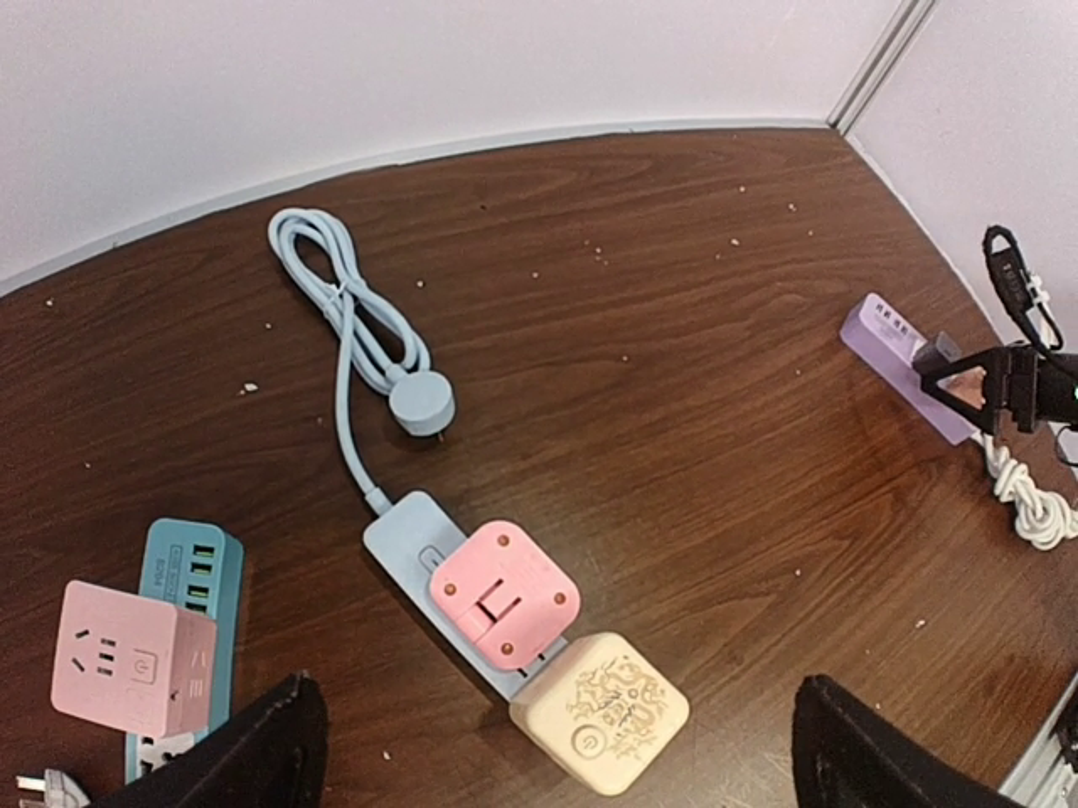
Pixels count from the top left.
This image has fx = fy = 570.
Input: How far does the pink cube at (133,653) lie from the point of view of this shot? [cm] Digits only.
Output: 18
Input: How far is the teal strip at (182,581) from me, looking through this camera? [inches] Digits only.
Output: 10
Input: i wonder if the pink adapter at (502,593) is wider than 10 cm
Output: nope
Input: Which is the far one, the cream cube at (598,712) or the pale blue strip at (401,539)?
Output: pale blue strip
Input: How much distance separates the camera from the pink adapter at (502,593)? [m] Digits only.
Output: 0.27
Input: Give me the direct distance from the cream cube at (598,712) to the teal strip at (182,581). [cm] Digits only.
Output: 22
